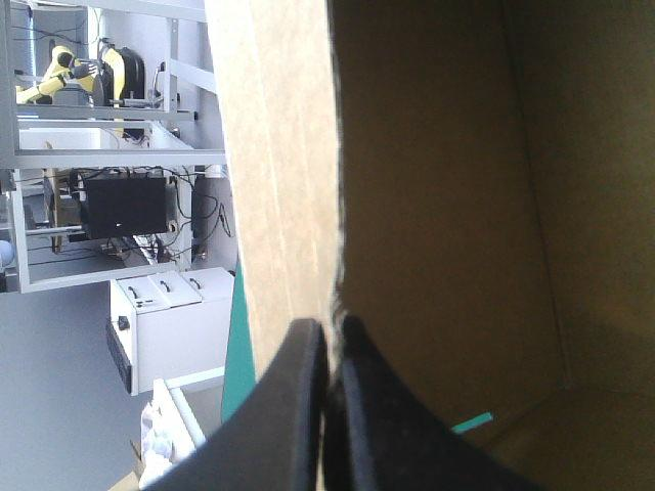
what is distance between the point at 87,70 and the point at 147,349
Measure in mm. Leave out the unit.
3455
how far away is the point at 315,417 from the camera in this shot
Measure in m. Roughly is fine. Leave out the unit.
0.09
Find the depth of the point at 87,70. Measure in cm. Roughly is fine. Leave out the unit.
522
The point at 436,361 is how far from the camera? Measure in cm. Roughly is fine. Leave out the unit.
20
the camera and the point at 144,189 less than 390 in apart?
yes
